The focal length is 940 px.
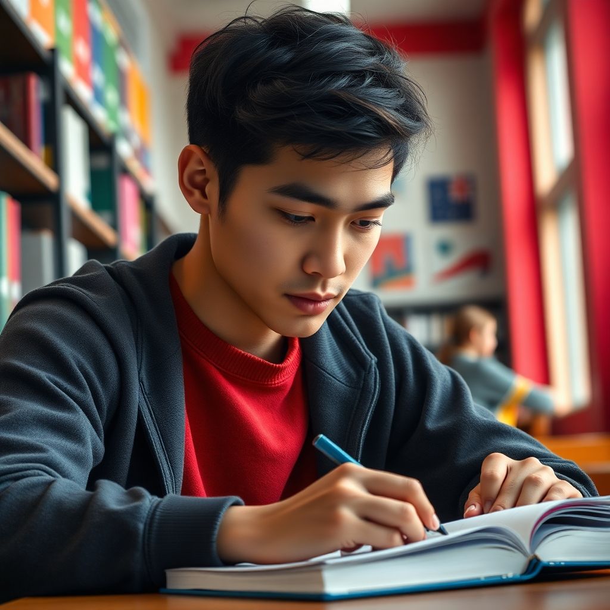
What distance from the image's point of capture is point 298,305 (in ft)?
3.69

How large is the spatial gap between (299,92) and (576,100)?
13.2 feet

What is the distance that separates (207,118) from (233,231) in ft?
0.57

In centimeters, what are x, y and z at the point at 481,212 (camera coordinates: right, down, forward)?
(137, -71, 730)

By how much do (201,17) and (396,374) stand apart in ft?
20.8

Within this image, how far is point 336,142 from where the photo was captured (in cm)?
106

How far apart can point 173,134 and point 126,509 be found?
6770 millimetres

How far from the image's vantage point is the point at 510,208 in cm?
680

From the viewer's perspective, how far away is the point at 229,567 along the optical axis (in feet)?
2.44

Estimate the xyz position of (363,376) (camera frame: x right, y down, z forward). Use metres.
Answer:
(0.08, 0.10, 1.30)

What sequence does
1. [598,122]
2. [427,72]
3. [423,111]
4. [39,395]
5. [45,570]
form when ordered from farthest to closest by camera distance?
1. [427,72]
2. [598,122]
3. [423,111]
4. [39,395]
5. [45,570]

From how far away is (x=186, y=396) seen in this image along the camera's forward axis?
1247mm

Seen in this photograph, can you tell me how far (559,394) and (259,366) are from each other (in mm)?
5552

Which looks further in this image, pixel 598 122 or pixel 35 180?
pixel 598 122

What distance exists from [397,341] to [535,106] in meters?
5.83

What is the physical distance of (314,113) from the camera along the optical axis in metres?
1.08

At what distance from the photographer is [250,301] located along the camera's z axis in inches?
46.9

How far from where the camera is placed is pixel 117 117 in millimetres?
3949

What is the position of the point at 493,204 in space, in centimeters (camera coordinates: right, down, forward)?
(146, -78, 730)

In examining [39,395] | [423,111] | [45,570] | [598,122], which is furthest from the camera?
[598,122]

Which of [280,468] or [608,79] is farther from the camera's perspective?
[608,79]

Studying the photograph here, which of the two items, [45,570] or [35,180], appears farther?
[35,180]

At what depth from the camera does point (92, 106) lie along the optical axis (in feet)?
11.2
